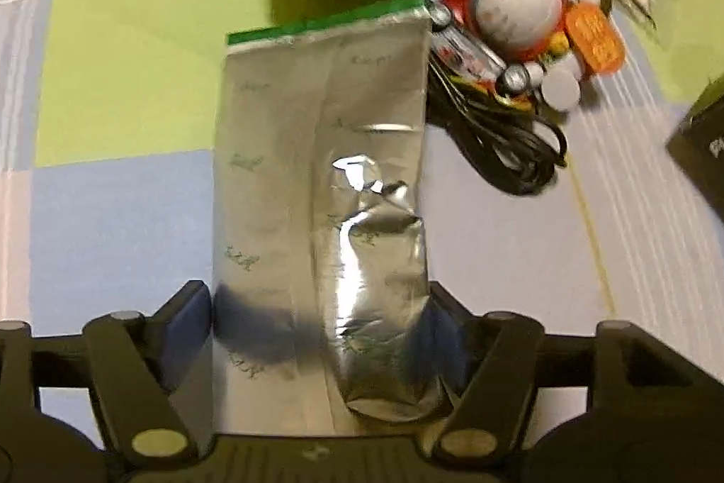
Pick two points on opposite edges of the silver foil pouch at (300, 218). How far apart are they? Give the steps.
True size ≈ 5.4 cm
Opposite edges: (216, 223), (418, 213)
Size in the image = √((418 − 216)² + (223 − 213)²) = 202 px
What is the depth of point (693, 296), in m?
0.181
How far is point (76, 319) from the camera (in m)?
0.167
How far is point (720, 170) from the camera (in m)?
0.186
